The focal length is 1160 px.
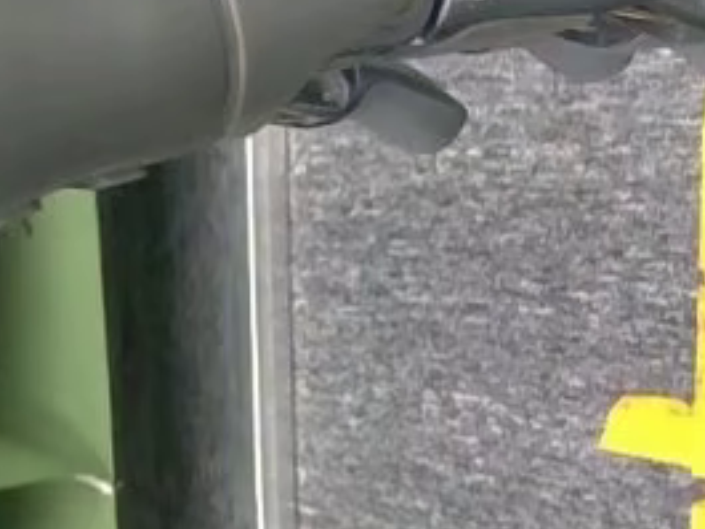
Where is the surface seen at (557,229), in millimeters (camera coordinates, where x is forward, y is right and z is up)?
(867, 156, 26)

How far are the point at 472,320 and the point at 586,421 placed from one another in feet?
0.480

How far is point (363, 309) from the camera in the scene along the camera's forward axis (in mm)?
1074

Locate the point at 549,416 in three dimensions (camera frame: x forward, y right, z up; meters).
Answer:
(0.883, 0.154, -0.118)

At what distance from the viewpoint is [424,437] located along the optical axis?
3.313ft

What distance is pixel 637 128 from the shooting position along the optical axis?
798 mm

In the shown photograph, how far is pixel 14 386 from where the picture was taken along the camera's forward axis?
4.176 feet

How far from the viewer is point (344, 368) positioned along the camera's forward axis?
1.105 m

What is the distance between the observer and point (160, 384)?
1344 millimetres

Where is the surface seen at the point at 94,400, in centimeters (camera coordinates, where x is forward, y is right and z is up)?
(116.5, -23.8, -13.2)

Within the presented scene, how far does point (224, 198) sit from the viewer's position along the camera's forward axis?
4.057 ft

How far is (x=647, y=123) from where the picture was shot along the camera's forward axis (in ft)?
2.595

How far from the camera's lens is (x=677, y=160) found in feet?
2.522

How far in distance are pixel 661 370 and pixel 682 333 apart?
0.109ft
